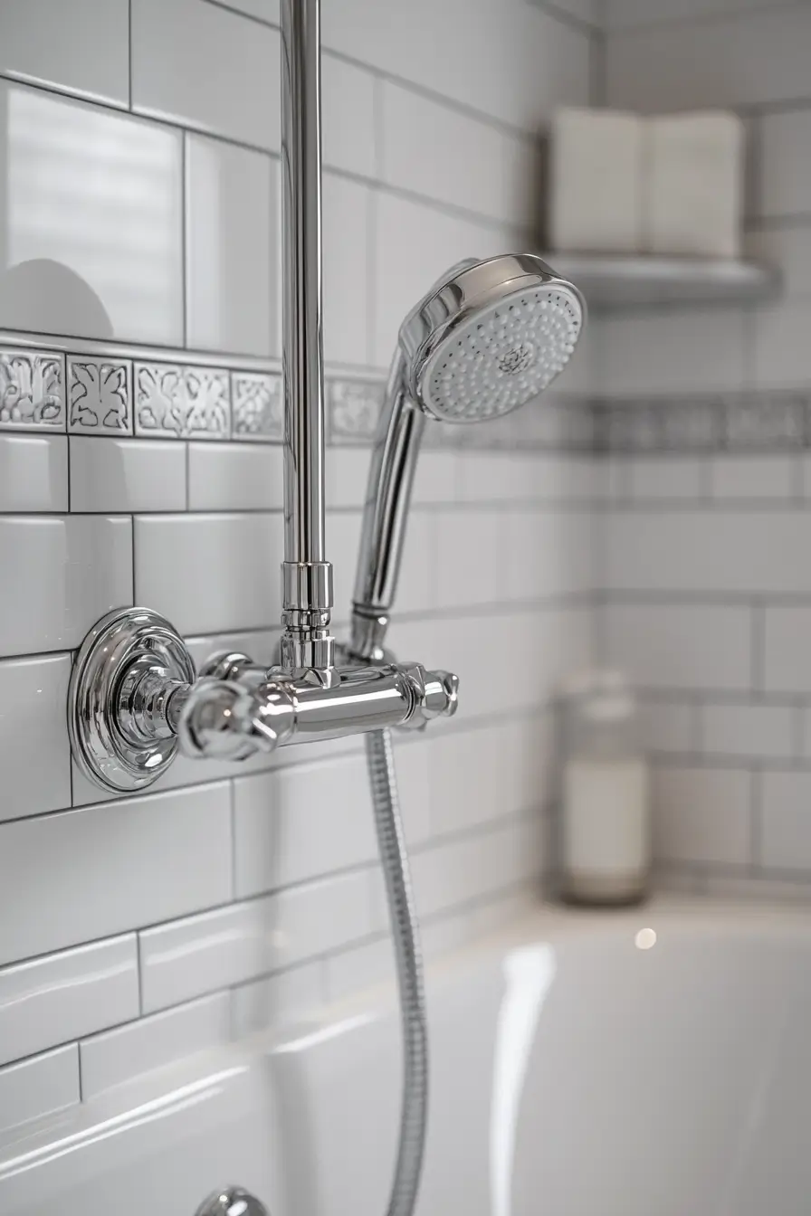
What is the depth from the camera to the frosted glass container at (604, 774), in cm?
147.9
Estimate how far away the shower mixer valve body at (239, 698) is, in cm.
91.9
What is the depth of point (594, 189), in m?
1.413
